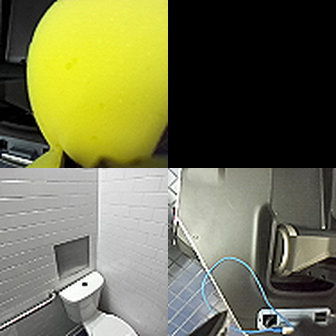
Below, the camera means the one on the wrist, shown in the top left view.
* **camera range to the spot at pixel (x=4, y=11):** 433 mm
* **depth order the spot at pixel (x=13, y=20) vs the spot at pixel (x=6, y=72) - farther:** the spot at pixel (x=13, y=20)
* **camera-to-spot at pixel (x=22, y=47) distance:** 447 mm
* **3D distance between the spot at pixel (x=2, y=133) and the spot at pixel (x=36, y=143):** 117 mm
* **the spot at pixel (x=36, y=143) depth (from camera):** 419 mm
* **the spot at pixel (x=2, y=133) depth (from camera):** 438 mm
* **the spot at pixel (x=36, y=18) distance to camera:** 434 mm
